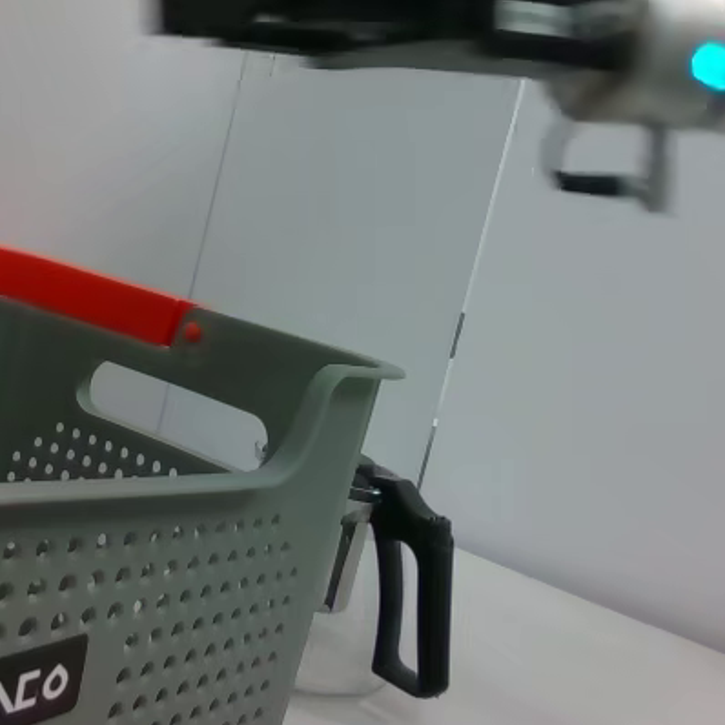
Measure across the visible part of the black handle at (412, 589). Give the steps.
Physical size ≈ 11.0 cm
Edges: (405, 479), (419, 697)
Size in the image = √((419 − 405)² + (697 − 479)²) = 218 px
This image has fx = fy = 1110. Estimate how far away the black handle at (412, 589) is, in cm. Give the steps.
Depth = focal length × physical size ÷ size in the image = 1110 × 11.0 ÷ 218 = 56.0 cm
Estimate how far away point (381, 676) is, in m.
0.583
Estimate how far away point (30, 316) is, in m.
0.534
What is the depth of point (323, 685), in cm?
60.4
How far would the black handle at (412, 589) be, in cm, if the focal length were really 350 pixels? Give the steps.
Depth = focal length × physical size ÷ size in the image = 350 × 11.0 ÷ 218 = 17.7 cm
